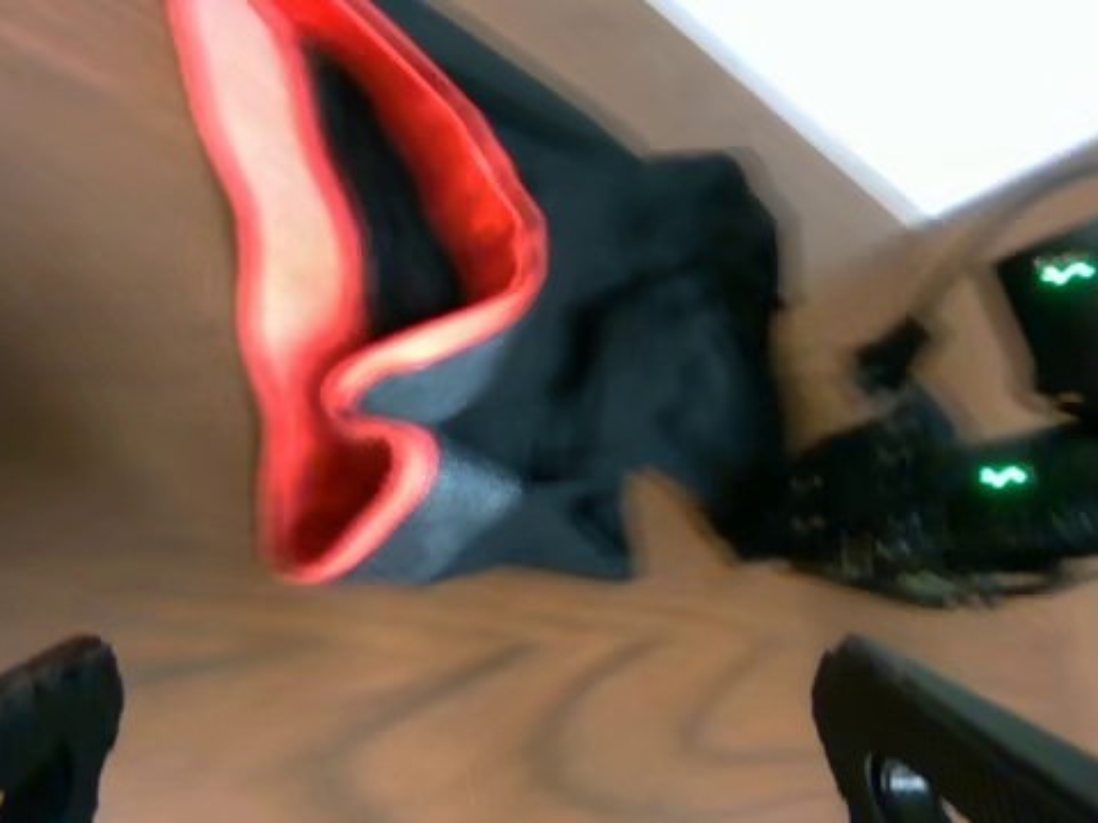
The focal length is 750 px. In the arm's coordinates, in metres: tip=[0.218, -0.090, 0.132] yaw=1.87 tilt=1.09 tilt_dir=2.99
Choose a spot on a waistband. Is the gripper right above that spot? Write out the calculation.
Waistband: at (287, 275)
Spot straight below the gripper: (113, 725)
Offset right in the picture ~ 0.027 m
Offset up in the picture ~ 0.155 m
Picture right, in the arm's axes = (cos(yaw), sin(yaw)) = (cos(1.87), sin(1.87)) = (-0.295, 0.956)
Picture up, in the arm's axes = (-sin(yaw), cos(yaw)) = (-0.956, -0.295)
Move = offset right * picture right + offset up * picture up = 0.027 * (-0.295, 0.956) + 0.155 * (-0.956, -0.295) = (-0.156, -0.020) m
New position = tip + move = (0.218, -0.090) + (-0.156, -0.020) = (0.062, -0.110) m
Length of the move = sqrt((-0.156)**2 + (-0.020)**2) = 0.157 m
Lined up (within 0.02 m)? 0.157 >= 0.02, so no
